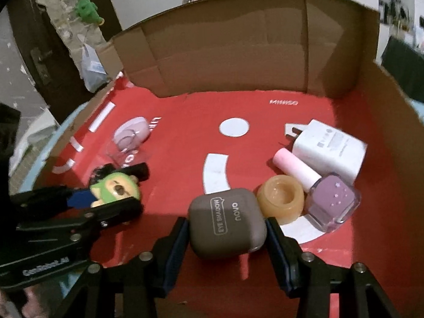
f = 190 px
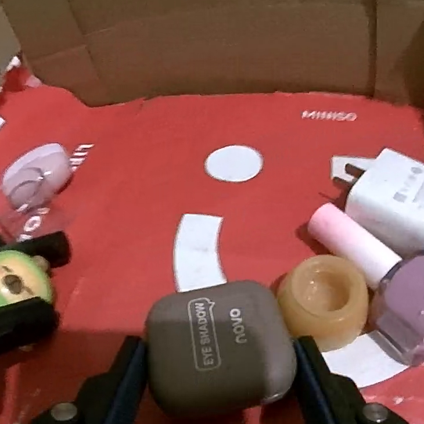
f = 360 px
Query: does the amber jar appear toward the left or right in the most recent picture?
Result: Right
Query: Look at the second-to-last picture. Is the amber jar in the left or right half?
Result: Right
